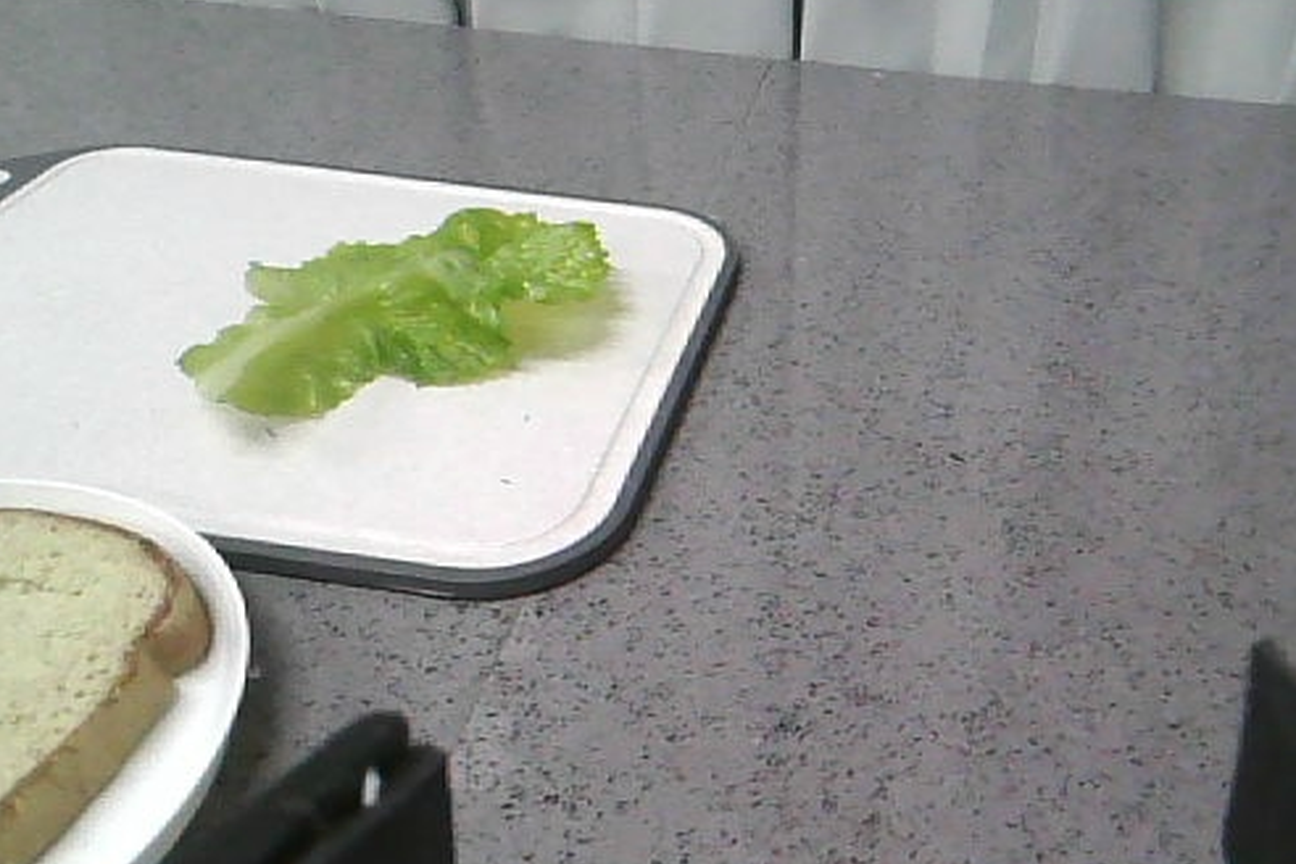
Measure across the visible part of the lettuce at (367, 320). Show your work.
Real size ~ 14.9 cm
Endpoints: (183, 369), (606, 259)
Apparent size = sqrt((606 - 183)**2 + (369 - 259)**2) = 437 px
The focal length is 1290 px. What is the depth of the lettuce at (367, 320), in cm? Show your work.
Depth = focal length * real size / apparent size = 1290 * 14.9 / 437 = 44.0 cm
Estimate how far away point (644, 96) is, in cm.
68.6
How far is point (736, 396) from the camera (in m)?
0.47
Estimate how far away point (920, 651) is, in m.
0.37
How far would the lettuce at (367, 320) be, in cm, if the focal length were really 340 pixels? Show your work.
Depth = focal length * real size / apparent size = 340 * 14.9 / 437 = 11.6 cm
